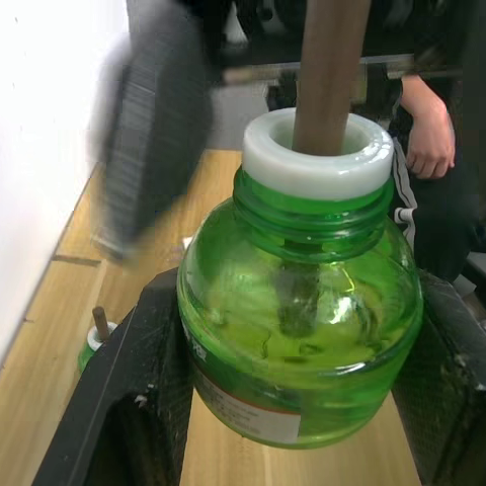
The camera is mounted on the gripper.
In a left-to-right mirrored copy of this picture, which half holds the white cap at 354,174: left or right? left
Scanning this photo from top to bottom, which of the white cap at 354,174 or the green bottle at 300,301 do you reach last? the green bottle
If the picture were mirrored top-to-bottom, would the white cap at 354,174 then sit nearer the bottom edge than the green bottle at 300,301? yes
